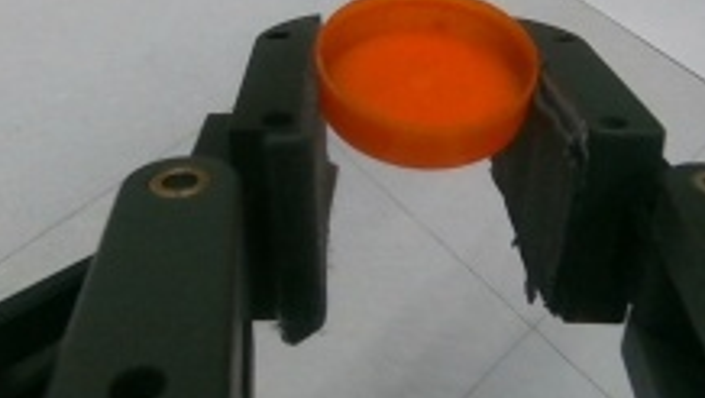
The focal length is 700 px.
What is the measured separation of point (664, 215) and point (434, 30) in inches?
1.76

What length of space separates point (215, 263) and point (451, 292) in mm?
101

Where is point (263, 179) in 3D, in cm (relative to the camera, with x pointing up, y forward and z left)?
(0.2, 8.3, 1.0)

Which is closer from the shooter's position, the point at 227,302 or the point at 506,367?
the point at 227,302

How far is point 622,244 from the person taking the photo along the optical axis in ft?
0.282

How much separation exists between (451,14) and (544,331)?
0.081 meters

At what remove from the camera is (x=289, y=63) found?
0.095m

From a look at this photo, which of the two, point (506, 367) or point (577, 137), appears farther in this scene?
point (506, 367)

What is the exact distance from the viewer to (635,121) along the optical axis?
3.22 inches

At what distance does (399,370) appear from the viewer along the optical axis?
0.151m

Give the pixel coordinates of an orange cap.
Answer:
[425, 76]

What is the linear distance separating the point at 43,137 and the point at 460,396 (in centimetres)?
12.1

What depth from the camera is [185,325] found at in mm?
59

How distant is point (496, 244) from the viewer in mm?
165

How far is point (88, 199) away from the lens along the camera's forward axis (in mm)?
172

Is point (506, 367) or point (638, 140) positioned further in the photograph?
point (506, 367)

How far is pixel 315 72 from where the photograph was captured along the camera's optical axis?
0.095m

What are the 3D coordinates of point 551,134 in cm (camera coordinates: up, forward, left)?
(0.8, 8.8, -2.5)
